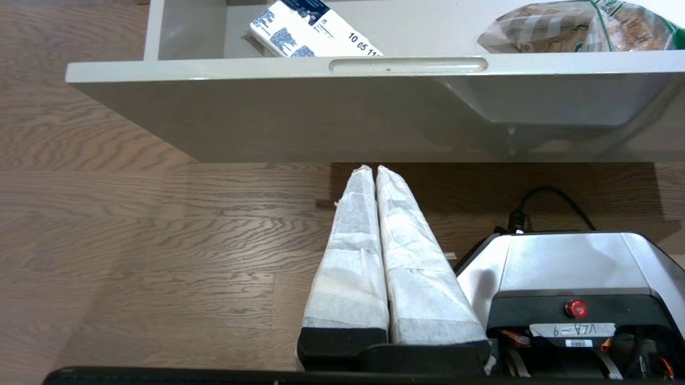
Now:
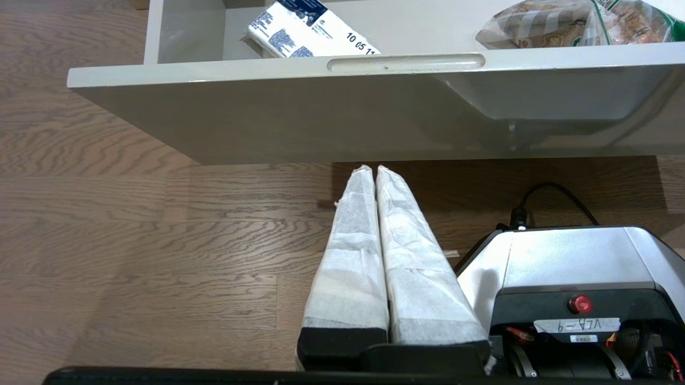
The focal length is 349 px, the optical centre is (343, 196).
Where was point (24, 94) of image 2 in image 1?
[22, 87]
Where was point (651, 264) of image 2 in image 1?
[647, 270]
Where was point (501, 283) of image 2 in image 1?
[498, 286]
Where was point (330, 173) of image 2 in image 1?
[329, 173]
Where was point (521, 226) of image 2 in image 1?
[519, 230]
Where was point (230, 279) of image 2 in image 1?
[226, 278]
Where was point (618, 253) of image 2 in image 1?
[615, 258]
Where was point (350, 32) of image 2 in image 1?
[352, 32]
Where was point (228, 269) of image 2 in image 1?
[224, 267]
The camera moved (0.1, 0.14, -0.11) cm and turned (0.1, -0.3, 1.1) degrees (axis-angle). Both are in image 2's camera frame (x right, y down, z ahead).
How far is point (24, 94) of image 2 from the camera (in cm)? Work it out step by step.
Match in image 1: (22, 87)
Lens distortion: small
Without the rotation = (22, 87) rotated by (-0.1, 0.3, -1.1) degrees = (24, 94)
Parallax in x = 24 - 24 = 0 px, too small to triangulate
Depth ≈ 99.9 cm
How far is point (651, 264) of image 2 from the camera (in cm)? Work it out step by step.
Match in image 1: (647, 270)
Lens distortion: small
Without the rotation = (647, 270) rotated by (-0.1, 0.3, -1.1) degrees = (652, 265)
Parallax in x = 652 - 651 = 1 px, too small to triangulate
Depth ≈ 55.5 cm
